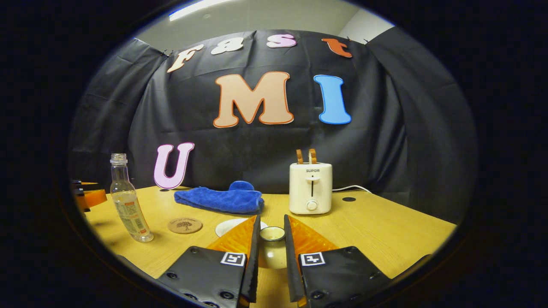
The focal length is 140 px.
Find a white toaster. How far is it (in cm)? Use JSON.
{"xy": [310, 188], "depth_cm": 36.5}
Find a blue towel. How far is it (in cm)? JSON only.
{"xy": [220, 199], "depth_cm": 42.9}
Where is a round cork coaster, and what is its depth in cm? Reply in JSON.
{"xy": [185, 225], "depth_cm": 25.0}
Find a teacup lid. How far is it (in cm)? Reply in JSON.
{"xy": [272, 234], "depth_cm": 11.3}
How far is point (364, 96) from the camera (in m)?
0.552
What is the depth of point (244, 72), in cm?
60.4
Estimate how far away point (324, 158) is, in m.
0.597
